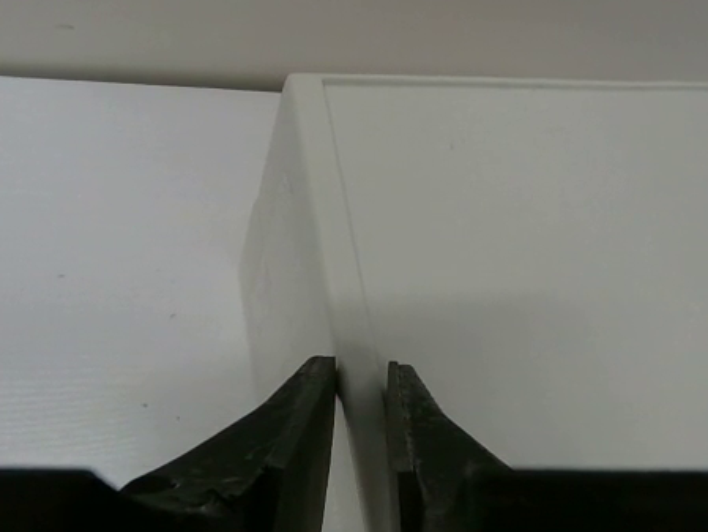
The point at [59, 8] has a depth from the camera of 29.0 cm.
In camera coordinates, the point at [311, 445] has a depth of 11.3 cm.
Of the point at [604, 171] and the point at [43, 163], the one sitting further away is the point at [43, 163].
